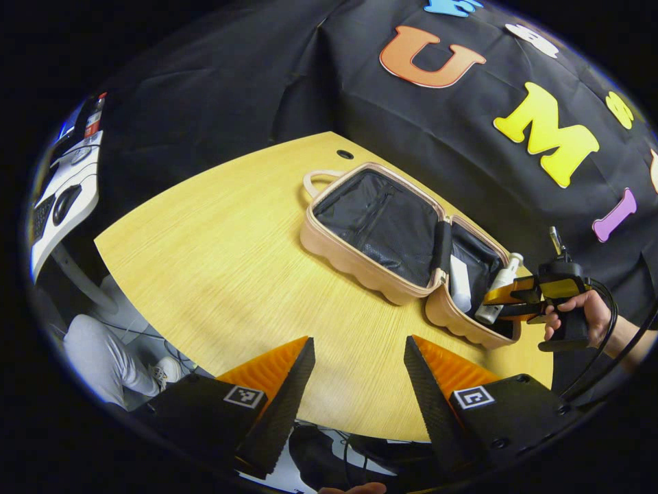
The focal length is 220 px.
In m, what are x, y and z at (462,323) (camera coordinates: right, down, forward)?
(0.192, 0.130, 0.257)

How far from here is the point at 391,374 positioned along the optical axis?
0.719ft

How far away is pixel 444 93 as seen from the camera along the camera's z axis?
0.41m

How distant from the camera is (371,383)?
20.5 cm

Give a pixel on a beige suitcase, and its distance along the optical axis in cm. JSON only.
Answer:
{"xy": [345, 257], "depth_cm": 27.3}

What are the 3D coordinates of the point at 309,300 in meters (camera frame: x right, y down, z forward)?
(-0.025, 0.073, 0.256)

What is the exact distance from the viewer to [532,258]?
0.55 meters

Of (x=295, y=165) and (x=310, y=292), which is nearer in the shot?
(x=310, y=292)

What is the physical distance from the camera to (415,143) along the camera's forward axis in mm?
560

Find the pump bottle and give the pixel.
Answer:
[504,276]

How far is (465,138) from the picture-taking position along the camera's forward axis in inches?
18.31

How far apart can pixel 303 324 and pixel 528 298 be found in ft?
1.06

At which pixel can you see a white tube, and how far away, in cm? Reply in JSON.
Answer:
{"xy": [460, 283], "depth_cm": 33.8}

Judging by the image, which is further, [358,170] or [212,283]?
[358,170]

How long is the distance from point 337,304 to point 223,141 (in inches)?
27.38

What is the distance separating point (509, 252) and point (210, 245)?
2.933 feet

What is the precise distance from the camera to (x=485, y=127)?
0.41 m

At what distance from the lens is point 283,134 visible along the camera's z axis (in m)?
0.69

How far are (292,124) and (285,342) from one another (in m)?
0.77

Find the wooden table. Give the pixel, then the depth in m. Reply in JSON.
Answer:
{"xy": [222, 267], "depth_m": 0.241}

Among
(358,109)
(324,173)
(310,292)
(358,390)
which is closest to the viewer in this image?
(358,390)
